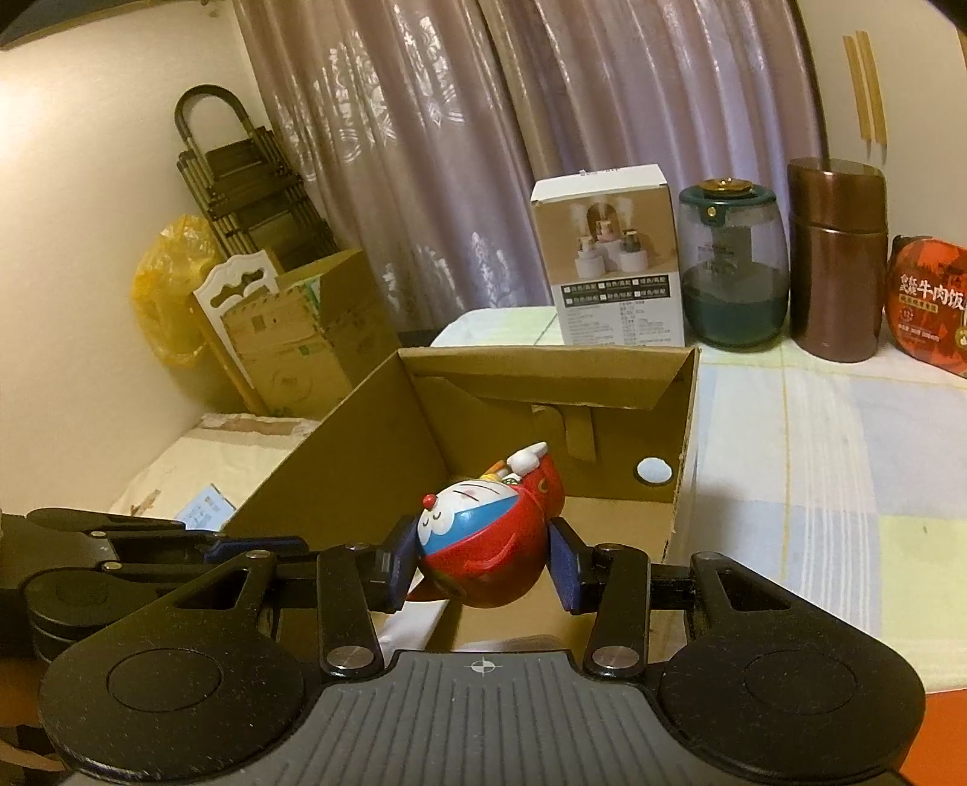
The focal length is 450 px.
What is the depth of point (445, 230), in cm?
150.9
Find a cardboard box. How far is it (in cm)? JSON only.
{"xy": [612, 295], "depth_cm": 42.0}
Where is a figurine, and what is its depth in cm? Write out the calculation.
Position in the image: (481, 533)
Edges: (421, 514), (546, 528)
Apparent span = √((546 − 421)² + (528 − 514)²) = 126 px
True span ≈ 3.6 cm
Distance = focal length × true span / apparent span = 450 × 3.6 / 126 = 12.9 cm
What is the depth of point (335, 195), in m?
1.579
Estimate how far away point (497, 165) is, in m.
1.269
